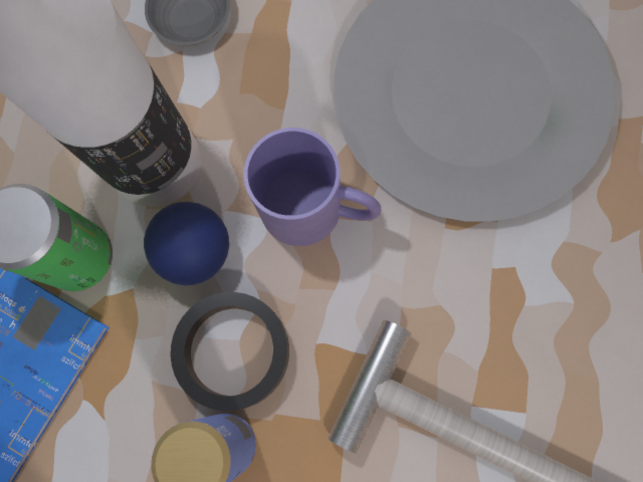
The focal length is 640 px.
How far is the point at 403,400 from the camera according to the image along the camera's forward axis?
1.745 ft

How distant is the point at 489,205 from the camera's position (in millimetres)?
578

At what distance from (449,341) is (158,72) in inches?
14.91

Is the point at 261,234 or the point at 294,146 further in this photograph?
the point at 261,234

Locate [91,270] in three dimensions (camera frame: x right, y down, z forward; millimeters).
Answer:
(-198, 26, 557)

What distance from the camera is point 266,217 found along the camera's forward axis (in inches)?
20.23

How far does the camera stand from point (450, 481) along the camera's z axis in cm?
54.1

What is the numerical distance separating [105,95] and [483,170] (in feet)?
1.13

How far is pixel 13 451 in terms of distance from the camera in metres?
0.55

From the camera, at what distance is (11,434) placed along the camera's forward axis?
1.809 feet

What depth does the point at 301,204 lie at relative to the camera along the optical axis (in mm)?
594

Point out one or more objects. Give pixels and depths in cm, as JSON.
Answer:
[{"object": "bowl", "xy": [186, 19], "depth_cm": 64.0}, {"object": "hammer", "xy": [432, 416], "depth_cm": 52.8}, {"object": "plate", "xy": [474, 102], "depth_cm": 61.0}, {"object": "mug", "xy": [299, 187], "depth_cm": 59.8}]

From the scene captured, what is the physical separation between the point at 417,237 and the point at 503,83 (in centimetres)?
17.2

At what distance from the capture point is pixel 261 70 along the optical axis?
24.79 inches

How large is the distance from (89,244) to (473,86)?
377 mm

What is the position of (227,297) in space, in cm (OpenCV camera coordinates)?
(-8.1, 4.9, 55.8)

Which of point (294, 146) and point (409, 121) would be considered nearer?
point (294, 146)

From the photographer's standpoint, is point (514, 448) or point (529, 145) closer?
point (514, 448)
